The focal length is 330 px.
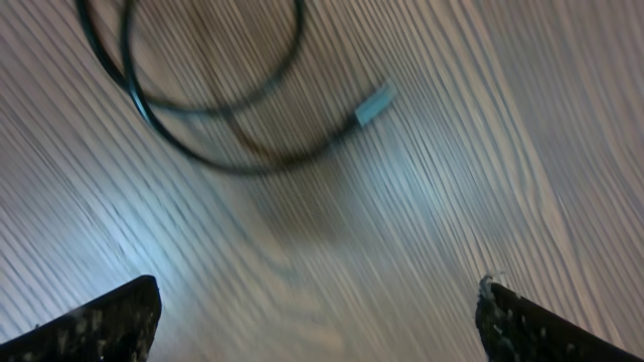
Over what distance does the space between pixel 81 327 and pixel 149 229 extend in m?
0.136

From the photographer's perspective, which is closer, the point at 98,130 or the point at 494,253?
the point at 98,130

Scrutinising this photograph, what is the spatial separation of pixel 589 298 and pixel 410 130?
170 mm

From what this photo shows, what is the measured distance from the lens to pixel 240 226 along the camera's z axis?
0.194 metres

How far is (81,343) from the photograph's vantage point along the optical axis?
0.065m

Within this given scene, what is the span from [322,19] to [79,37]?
128 mm

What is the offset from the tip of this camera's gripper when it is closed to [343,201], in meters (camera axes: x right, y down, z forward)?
(0.013, -0.022, 0.099)

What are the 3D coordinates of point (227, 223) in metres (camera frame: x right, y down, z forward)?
(-0.056, 0.025, 0.193)

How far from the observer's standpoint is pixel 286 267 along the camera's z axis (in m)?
0.200

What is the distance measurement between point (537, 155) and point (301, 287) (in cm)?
16.5

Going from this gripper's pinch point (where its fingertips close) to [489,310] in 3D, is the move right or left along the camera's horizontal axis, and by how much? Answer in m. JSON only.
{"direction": "right", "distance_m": 0.047}

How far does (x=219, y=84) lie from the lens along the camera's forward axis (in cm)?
17.8

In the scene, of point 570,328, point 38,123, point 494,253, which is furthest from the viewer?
point 494,253

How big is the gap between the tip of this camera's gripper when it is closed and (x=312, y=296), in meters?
0.116

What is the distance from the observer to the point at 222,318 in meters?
0.204

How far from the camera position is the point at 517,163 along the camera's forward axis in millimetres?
196

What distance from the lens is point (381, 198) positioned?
0.195 metres

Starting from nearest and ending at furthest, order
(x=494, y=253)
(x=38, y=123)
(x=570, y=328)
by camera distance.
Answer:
(x=570, y=328) → (x=38, y=123) → (x=494, y=253)

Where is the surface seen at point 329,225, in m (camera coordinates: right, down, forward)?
(0.004, 0.026, 0.197)

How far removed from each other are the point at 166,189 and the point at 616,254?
0.287 metres

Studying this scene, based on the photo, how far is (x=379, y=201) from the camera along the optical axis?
196mm

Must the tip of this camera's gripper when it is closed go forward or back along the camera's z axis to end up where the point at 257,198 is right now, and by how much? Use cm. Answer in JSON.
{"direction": "forward", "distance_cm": 9.6}

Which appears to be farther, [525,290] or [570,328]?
[525,290]

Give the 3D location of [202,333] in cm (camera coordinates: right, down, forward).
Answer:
(-7.6, 9.6, 20.5)

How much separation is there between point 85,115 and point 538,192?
268 millimetres

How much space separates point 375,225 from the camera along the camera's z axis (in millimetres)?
199
